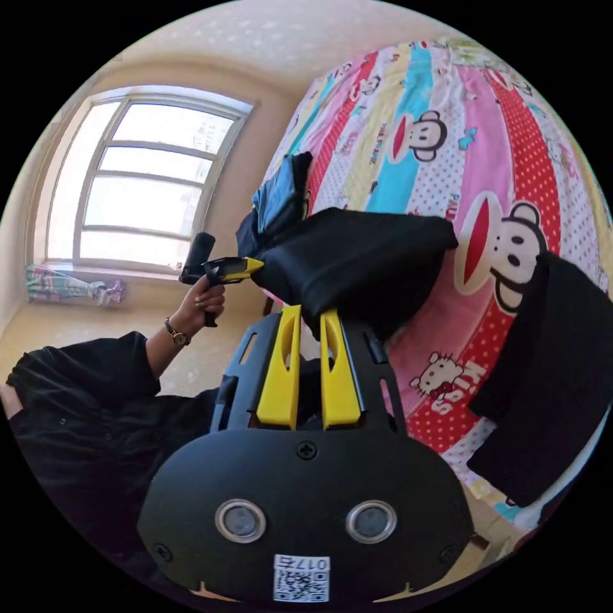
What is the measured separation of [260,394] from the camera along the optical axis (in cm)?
6.7

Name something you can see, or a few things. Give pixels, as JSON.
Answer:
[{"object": "bedspread", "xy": [447, 115]}, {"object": "pants", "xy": [364, 262]}, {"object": "window", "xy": [147, 185]}]

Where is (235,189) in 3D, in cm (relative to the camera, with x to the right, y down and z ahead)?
(-61.9, -108.8, 127.4)

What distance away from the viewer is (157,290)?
1341 millimetres

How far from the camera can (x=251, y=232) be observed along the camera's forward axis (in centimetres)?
80.5

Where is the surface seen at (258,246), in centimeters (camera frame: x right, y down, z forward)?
(-22.2, -31.4, 78.3)

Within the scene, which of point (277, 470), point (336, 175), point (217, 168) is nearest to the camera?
point (277, 470)

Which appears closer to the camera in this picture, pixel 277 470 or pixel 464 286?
pixel 277 470

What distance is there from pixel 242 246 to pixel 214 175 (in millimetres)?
1073

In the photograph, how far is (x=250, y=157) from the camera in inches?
46.09

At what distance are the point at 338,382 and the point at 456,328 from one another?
0.287m

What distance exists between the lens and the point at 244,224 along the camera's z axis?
0.927m

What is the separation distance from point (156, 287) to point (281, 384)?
6.243 ft

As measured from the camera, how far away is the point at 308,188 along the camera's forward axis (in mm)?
610

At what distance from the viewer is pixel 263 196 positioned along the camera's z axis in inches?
30.40

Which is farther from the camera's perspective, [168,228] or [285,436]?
[168,228]

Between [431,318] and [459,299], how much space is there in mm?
62

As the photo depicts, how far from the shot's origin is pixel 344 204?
0.456m
